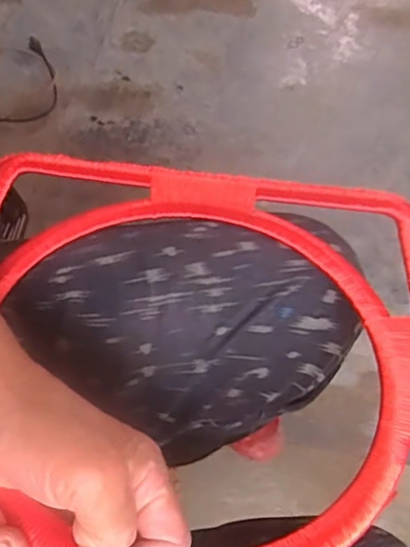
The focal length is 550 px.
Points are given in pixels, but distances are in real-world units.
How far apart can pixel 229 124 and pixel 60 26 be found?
514 millimetres

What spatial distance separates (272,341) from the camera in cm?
38.1

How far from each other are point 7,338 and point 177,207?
187 millimetres

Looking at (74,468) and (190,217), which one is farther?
(190,217)

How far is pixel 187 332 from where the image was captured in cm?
36.5

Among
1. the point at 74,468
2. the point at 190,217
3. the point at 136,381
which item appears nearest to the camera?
the point at 74,468

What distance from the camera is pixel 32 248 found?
370 mm

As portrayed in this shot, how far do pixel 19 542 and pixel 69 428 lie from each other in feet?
0.204

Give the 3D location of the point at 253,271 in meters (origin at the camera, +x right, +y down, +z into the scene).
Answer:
(0.032, -0.001, 0.381)

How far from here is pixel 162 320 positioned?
361mm

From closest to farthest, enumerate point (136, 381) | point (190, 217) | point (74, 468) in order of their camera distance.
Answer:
point (74, 468)
point (136, 381)
point (190, 217)

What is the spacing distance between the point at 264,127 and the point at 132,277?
1.004 m

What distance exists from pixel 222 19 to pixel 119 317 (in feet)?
4.343

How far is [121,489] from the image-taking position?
225mm

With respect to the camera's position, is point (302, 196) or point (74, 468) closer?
point (74, 468)

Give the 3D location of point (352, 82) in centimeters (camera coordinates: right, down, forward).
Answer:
(34.0, -44.2, 134.0)

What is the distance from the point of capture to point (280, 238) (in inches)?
15.89

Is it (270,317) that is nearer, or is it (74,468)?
(74,468)

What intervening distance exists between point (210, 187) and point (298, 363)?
0.489 ft

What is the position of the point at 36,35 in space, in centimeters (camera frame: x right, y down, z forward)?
(-38.9, -54.1, 126.4)

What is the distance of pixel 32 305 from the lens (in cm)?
34.8

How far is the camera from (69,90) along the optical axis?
121.2cm

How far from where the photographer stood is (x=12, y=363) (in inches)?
9.93
